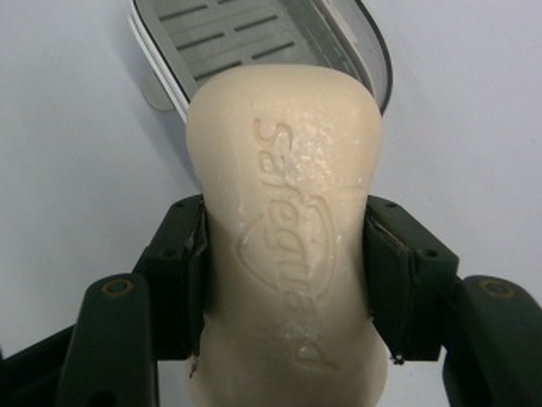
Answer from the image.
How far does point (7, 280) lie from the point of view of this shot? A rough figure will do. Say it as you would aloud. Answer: eighteen centimetres
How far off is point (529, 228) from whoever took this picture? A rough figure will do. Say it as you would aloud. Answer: twenty-one centimetres
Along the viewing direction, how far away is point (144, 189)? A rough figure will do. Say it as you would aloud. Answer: nineteen centimetres
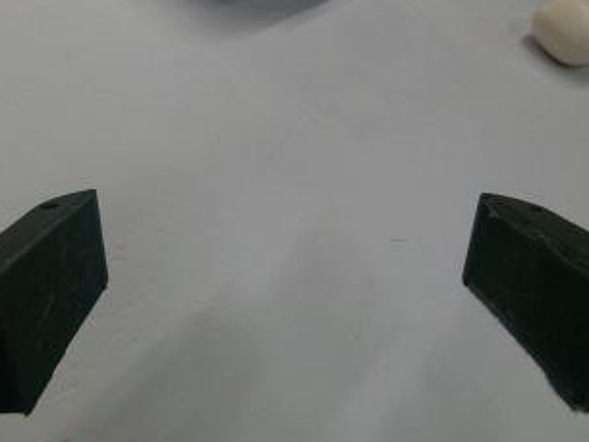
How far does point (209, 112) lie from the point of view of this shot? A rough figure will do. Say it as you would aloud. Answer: twenty centimetres
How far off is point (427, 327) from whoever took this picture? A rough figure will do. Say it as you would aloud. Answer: fifteen centimetres
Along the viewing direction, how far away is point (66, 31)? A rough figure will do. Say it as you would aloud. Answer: twenty-two centimetres
